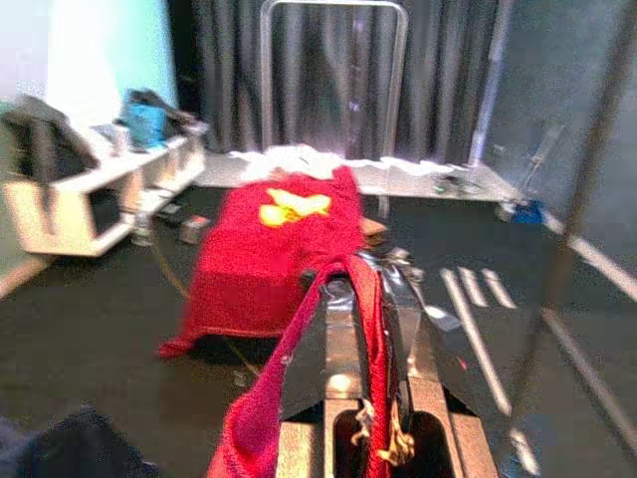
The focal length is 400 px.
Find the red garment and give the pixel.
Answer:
(260, 428)

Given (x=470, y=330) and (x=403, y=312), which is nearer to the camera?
(x=403, y=312)

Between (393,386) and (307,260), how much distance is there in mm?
1151

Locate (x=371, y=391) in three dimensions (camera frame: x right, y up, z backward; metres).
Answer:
(0.009, -0.029, -0.072)

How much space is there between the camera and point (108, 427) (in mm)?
490

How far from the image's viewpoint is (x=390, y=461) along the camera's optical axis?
2.55 inches

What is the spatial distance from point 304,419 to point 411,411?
0.057 feet

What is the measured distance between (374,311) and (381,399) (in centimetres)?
1.6

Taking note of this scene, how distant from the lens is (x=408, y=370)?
0.07 meters

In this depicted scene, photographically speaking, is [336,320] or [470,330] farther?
[470,330]

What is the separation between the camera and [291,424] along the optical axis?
0.207 feet

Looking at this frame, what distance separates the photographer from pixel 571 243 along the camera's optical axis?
57.6 centimetres

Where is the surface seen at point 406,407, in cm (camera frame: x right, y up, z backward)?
(1.4, -2.9, -6.5)

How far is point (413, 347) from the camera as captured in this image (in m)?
0.07

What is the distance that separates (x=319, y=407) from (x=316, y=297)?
33 mm

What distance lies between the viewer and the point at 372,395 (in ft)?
0.23

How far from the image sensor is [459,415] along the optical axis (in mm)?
62
